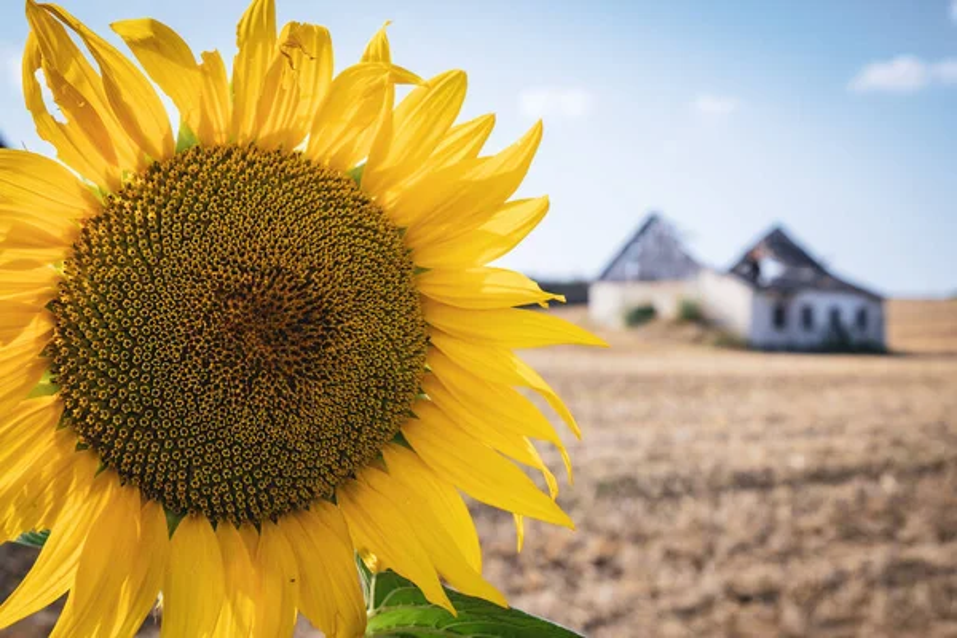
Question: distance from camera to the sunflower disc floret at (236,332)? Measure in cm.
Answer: 54.5cm

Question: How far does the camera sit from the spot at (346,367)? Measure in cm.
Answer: 54.8cm

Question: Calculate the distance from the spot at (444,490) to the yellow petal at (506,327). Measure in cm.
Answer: 7.1cm

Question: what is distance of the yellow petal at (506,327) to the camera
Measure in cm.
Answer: 54.9cm

